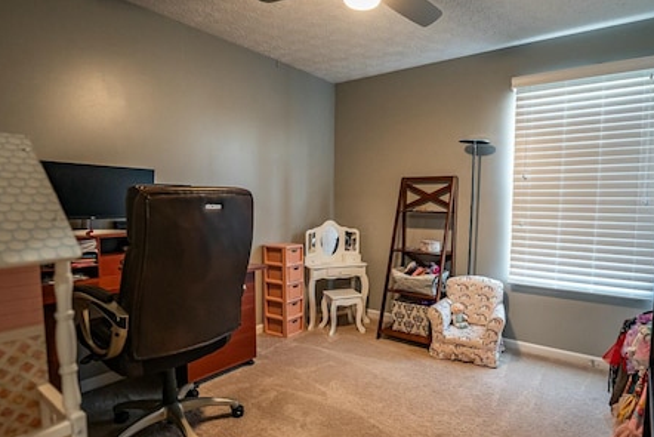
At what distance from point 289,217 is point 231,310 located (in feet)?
6.18

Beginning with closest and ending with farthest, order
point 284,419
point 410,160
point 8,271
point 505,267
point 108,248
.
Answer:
1. point 8,271
2. point 284,419
3. point 108,248
4. point 505,267
5. point 410,160

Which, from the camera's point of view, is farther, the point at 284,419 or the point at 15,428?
the point at 284,419

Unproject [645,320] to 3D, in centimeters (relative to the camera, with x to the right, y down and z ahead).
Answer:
(160, 51, 175)

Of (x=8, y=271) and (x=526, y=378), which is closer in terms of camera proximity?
(x=8, y=271)

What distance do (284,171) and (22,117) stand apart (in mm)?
1892

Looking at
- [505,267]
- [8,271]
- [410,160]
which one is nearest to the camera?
[8,271]

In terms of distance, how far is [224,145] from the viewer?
3.23m

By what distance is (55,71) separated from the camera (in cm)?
240

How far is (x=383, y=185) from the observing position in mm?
3805

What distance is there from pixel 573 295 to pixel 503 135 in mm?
1365

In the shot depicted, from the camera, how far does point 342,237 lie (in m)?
3.87

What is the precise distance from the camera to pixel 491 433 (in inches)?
74.6

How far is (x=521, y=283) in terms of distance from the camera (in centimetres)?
296

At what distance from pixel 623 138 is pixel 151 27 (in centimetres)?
331

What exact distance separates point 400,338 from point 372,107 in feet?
7.34

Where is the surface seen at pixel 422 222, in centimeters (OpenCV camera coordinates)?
(92, 5, 356)

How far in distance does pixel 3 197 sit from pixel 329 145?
329 centimetres

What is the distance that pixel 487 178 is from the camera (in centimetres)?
315

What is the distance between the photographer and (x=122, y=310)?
1.64 meters

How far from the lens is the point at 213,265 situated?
70.5 inches

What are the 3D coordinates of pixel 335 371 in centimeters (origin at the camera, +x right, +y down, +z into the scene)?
(7, 108, 268)

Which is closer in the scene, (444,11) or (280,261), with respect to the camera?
(444,11)
